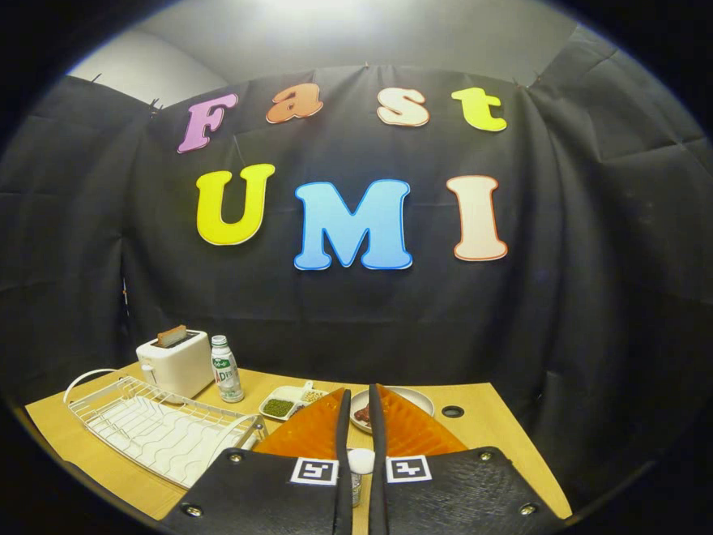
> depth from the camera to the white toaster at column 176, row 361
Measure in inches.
18.5 in
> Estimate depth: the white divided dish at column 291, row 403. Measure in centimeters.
53.9 cm
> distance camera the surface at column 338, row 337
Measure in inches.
30.1 in
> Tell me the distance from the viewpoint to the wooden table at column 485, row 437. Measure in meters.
0.382 m
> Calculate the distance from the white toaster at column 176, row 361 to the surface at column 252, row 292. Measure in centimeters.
36.3 cm
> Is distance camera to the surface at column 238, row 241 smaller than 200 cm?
yes
